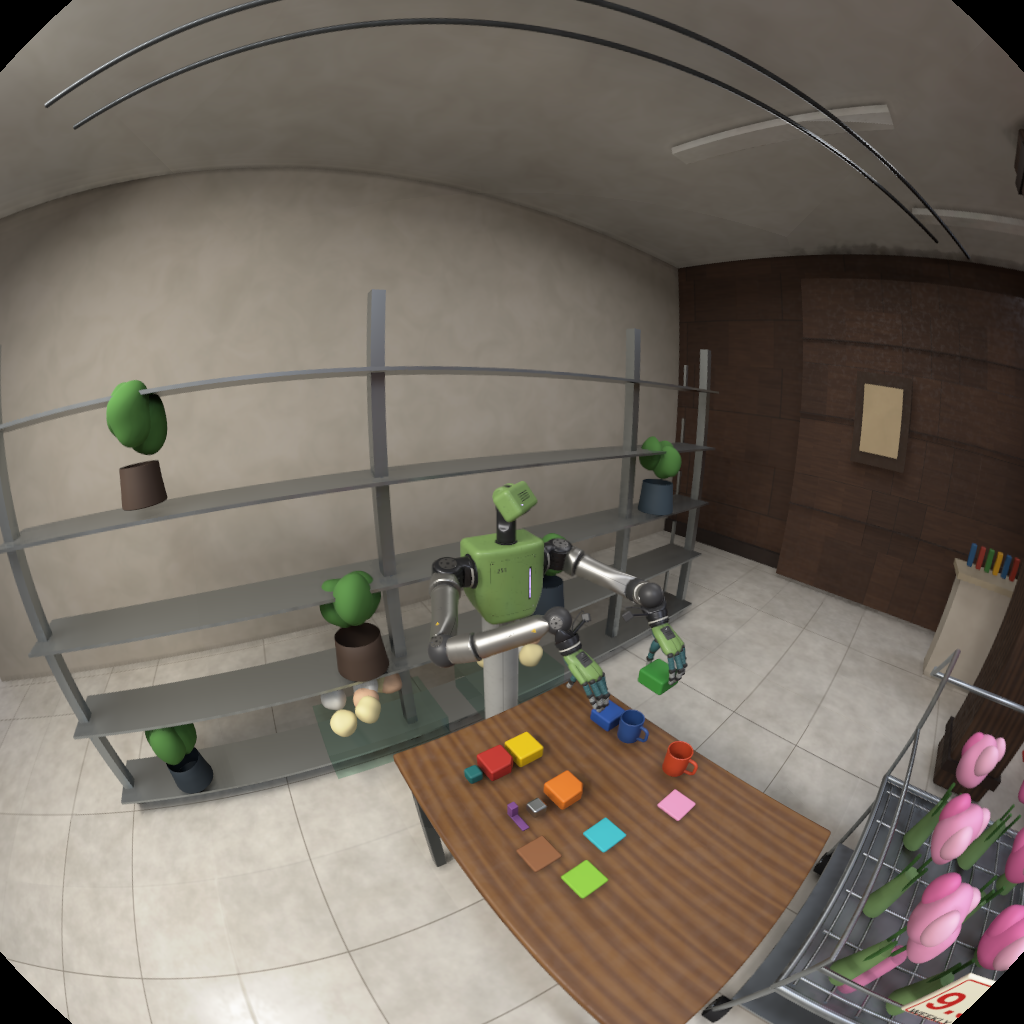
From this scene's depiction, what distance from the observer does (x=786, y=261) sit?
338.3 cm

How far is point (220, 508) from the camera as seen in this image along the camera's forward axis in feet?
3.92

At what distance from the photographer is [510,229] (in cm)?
321.4

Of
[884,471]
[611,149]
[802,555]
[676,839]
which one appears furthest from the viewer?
[802,555]

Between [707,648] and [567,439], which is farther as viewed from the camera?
[567,439]

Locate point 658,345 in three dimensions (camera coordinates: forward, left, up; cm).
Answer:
(472.7, -189.4, 215.3)

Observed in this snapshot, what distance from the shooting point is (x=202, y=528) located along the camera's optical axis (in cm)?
241.9

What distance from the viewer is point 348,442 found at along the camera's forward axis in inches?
116.44

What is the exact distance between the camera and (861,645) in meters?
2.55

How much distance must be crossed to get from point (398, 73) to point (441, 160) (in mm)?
1119

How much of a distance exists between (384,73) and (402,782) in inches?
152.22

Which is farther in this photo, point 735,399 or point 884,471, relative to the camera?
point 735,399

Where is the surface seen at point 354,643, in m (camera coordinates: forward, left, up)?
(1.854, 0.785, -0.656)

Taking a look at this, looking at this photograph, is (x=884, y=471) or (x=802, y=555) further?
(x=802, y=555)

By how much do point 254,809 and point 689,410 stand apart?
5.99 metres

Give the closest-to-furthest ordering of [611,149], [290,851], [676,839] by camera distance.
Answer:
[676,839]
[290,851]
[611,149]

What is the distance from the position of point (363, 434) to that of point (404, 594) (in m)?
1.47

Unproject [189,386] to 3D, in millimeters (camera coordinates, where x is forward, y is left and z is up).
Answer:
(1032, 1096, 427)

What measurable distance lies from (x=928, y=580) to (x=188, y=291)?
22.257ft

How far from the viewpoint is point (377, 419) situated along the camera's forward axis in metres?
1.56

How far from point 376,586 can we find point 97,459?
248.6 centimetres

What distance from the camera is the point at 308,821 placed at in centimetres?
139.4

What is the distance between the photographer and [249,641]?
109.71 inches
